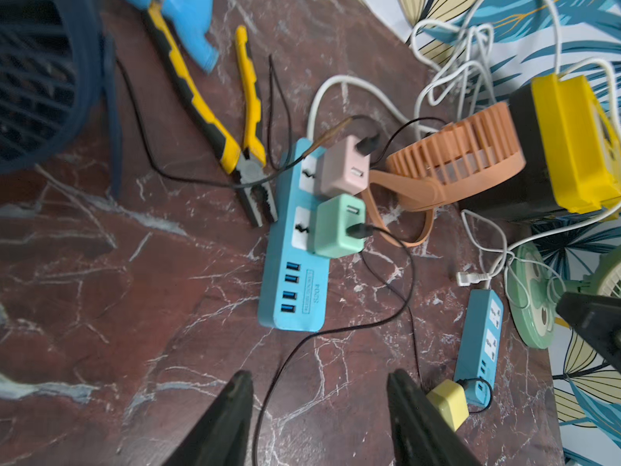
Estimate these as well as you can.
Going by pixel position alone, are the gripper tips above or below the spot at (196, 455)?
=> In the image, the gripper tips are above the spot at (196, 455).
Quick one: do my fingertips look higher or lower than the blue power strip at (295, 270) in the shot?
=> In the shot, the fingertips appear lower than the blue power strip at (295, 270).
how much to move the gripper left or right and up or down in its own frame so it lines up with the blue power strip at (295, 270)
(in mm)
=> Go 19 millimeters to the left and 36 millimeters down.
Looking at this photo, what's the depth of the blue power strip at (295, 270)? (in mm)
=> Depth: 215 millimeters.
